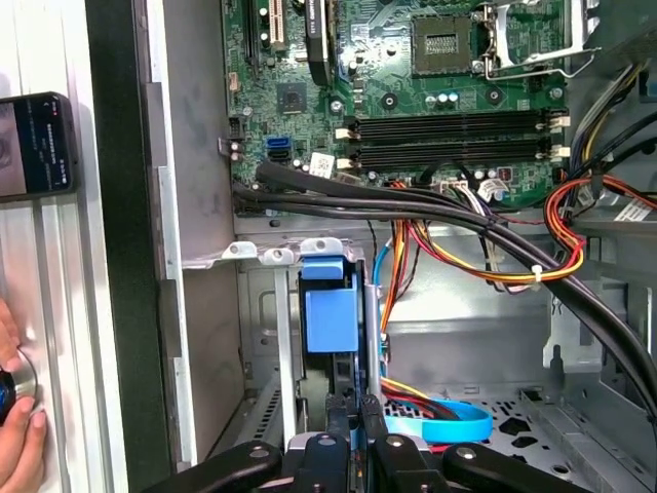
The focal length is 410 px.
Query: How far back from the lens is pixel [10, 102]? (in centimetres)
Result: 31.7 centimetres.
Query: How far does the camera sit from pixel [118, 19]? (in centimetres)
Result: It's 14.7 centimetres away.
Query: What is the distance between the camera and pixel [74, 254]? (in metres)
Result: That's 0.338 metres.
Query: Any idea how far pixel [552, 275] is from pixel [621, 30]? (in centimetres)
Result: Roughly 15.6 centimetres in a straight line.
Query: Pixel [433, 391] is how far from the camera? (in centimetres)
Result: Close to 32.7 centimetres.
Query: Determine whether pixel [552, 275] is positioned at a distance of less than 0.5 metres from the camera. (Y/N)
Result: Y
